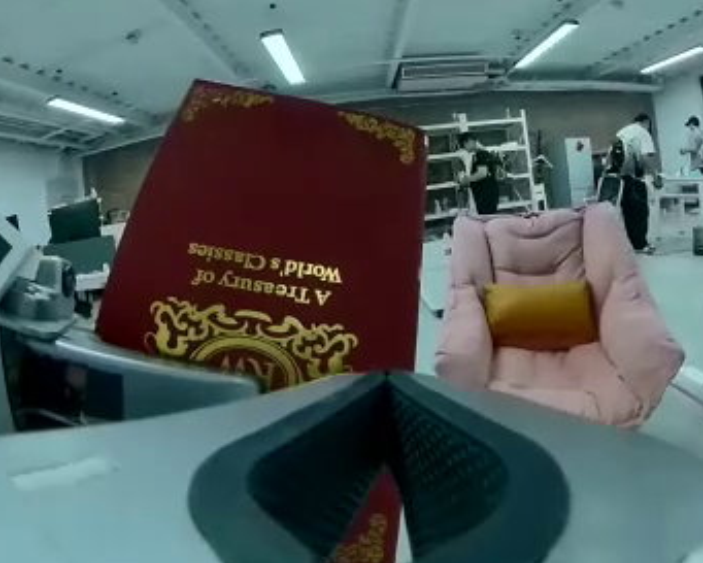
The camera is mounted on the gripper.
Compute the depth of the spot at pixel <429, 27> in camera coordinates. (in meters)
Around 2.750m
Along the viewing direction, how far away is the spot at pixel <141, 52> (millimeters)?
Around 2506mm
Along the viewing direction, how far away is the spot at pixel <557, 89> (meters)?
Around 3.805m
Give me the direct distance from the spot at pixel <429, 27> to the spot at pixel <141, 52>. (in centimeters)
Around 327.0cm
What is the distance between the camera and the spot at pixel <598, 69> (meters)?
Around 3.422m
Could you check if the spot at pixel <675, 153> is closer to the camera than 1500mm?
Nope
